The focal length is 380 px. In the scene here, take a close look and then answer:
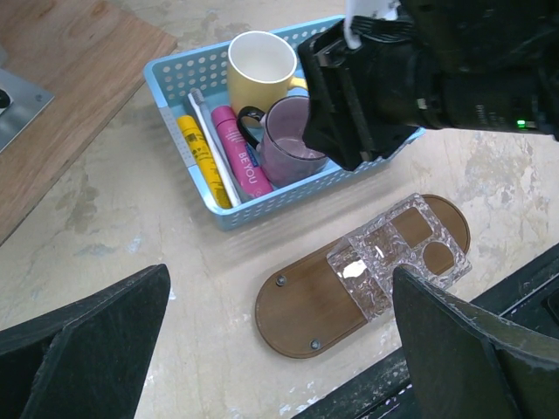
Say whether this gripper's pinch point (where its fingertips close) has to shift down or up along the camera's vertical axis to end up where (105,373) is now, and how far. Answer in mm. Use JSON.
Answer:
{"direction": "down", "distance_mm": 18}

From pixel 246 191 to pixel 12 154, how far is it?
0.891 ft

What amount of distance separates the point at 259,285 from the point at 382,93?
280 millimetres

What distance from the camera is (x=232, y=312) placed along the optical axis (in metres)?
0.430

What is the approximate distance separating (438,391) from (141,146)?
0.468 m

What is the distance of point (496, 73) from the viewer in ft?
0.578

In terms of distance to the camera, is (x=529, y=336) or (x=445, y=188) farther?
(x=445, y=188)

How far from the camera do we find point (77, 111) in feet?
1.574

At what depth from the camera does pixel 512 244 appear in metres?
0.523

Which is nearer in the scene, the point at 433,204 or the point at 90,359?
the point at 90,359

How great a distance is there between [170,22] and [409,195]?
0.438 m

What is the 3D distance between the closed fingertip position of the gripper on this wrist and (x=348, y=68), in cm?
14.9

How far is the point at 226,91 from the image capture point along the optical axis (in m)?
0.537

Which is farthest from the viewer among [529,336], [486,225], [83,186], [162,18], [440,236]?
[162,18]

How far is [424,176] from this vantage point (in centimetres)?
54.2

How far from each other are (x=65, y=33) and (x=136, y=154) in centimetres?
20.4

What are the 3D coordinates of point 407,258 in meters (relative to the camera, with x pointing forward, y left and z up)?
(0.445, -0.154, -0.059)

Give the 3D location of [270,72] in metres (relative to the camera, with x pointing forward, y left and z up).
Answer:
(0.464, 0.011, 0.169)

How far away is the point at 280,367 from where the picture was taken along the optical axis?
1.365 feet

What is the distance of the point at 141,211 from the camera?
0.458m

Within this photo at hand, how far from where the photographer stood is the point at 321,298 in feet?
1.395

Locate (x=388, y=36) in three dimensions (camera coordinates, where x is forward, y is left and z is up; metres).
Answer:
(0.237, -0.070, 0.111)

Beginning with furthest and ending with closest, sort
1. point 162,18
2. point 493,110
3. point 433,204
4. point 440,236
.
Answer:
point 162,18 > point 433,204 > point 440,236 > point 493,110

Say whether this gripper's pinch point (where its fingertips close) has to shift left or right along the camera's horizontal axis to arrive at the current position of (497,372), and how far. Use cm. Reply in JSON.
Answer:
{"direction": "right", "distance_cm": 4.1}

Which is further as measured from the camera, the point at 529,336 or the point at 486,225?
the point at 486,225

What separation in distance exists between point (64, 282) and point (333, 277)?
0.971ft

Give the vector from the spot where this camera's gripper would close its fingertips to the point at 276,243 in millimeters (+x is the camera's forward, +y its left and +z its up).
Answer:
(321, 3, -17)
